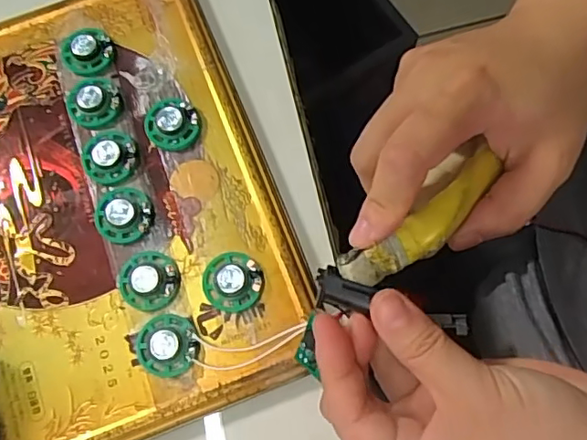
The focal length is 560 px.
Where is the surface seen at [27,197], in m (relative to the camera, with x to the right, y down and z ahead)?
(-0.135, -0.011, 0.284)

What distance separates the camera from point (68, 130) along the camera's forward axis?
11.56 inches

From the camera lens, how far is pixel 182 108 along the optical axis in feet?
0.95

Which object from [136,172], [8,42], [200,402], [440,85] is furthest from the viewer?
[8,42]

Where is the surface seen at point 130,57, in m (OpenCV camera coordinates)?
(-0.089, -0.089, 0.306)

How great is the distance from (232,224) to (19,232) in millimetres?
106

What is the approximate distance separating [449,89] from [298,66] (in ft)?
2.08

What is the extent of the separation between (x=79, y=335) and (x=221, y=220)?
8.6cm

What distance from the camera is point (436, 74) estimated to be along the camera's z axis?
20.6 centimetres

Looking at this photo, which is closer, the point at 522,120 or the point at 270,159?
the point at 522,120

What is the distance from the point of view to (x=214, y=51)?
30.5 cm

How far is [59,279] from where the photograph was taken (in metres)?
0.27

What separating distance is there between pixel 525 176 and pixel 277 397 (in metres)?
0.15

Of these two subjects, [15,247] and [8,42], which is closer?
[15,247]

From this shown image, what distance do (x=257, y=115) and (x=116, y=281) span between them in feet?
0.38

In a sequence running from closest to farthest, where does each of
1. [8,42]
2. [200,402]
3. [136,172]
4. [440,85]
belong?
[440,85], [200,402], [136,172], [8,42]

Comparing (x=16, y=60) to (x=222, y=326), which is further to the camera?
(x=16, y=60)

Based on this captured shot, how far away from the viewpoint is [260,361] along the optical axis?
0.838 feet

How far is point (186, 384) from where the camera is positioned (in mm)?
254

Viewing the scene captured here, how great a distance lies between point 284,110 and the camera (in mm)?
312

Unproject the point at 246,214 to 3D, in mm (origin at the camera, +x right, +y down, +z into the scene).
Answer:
(-23, -3, 277)

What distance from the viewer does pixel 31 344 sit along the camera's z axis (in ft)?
0.86
